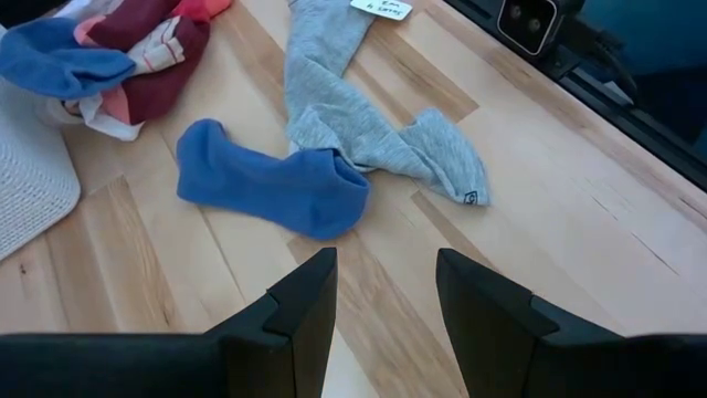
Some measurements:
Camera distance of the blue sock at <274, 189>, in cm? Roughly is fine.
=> It's about 25 cm away.
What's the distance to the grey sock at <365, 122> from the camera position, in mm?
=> The depth is 262 mm.
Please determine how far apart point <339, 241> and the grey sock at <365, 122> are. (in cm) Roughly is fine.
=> I'd say 9 cm.
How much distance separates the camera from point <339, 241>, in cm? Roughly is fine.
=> 25 cm or so.
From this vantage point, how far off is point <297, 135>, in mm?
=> 254 mm, roughly.
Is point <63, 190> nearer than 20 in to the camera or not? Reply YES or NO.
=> YES
